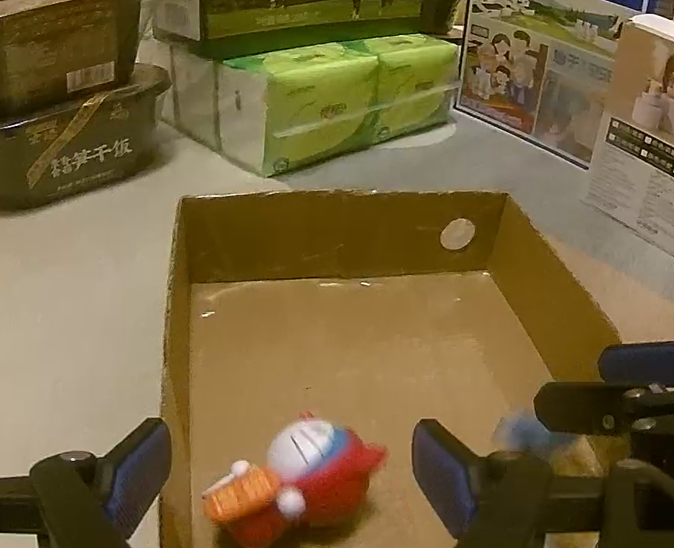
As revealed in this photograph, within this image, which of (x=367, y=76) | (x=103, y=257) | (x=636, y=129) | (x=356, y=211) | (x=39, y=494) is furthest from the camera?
(x=367, y=76)

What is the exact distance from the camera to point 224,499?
0.640 feet

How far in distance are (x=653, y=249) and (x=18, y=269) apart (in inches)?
20.23

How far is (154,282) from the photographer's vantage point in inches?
14.03

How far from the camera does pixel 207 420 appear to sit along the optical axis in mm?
265

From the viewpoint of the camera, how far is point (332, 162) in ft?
1.706

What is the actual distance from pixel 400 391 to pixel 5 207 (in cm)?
35.4

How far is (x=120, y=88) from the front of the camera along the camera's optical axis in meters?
0.434

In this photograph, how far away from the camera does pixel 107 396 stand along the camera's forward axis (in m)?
0.277

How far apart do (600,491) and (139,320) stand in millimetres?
292

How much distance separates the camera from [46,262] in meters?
0.367

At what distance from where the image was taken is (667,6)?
45.9 cm

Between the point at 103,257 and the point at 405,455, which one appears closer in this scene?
the point at 405,455

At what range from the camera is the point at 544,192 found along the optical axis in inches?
20.09

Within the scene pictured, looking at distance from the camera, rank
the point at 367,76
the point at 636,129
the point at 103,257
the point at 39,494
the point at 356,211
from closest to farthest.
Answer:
the point at 39,494 < the point at 356,211 < the point at 103,257 < the point at 636,129 < the point at 367,76

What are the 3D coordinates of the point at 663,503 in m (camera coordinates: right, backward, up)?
(0.056, -0.078, -0.038)

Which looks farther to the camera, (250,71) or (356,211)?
(250,71)

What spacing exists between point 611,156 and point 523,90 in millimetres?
162

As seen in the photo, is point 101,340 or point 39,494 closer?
point 39,494

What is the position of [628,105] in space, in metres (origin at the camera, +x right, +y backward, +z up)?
(0.256, -0.433, 0.146)

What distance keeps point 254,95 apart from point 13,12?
20.6 cm

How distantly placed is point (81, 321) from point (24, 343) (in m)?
0.039

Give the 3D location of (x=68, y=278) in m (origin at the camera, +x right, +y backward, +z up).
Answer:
(-0.181, -0.353, -0.003)
